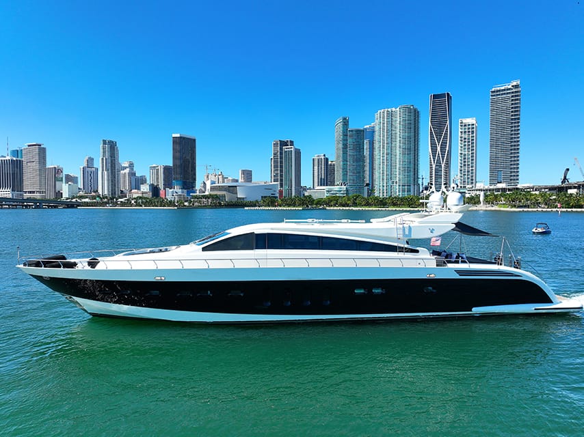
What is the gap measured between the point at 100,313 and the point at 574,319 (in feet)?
60.0

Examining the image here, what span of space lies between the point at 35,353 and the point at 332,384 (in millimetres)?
9353

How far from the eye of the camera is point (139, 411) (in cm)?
762

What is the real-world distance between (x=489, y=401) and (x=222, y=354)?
7267 millimetres

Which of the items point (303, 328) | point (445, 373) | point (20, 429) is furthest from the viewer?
point (303, 328)

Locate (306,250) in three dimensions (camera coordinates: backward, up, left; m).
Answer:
(-12.05, -1.15, -0.53)

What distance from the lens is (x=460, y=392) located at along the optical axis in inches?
336

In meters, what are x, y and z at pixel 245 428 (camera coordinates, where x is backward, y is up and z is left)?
(-7.15, -4.51, 0.99)

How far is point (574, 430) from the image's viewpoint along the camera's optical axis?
7297 mm

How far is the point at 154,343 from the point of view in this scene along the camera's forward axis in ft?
35.5

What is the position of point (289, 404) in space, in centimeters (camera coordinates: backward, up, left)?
(-792, -443, 6)

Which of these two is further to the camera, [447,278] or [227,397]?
[447,278]

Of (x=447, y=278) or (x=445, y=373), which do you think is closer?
(x=445, y=373)

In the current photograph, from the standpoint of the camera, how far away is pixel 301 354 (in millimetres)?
10234

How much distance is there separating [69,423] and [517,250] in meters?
38.0

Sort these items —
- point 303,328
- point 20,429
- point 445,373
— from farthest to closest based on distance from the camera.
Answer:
point 303,328 → point 445,373 → point 20,429

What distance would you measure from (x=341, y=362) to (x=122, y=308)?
768 centimetres

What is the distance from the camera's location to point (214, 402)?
7.98 m

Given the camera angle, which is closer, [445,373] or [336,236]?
[445,373]

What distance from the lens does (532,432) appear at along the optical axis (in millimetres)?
7227

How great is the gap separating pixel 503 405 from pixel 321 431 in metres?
4.59

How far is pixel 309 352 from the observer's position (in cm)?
1031

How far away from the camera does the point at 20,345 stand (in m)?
11.0
